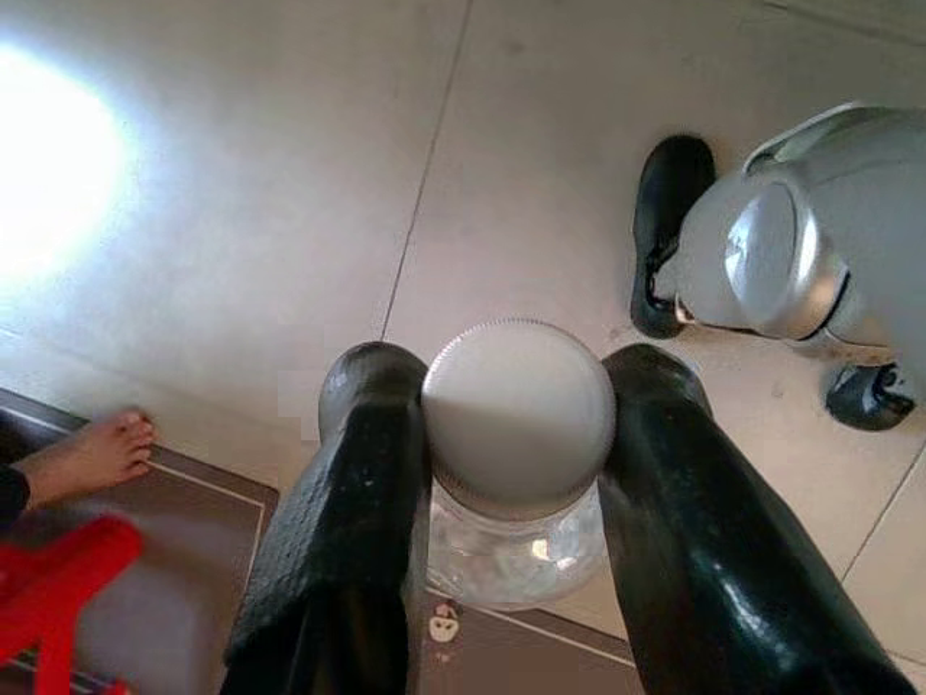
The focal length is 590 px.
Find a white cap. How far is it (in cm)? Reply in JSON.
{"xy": [515, 397], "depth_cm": 8.4}
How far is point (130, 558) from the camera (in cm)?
79.4
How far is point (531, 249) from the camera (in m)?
0.63
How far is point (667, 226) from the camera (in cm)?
57.8
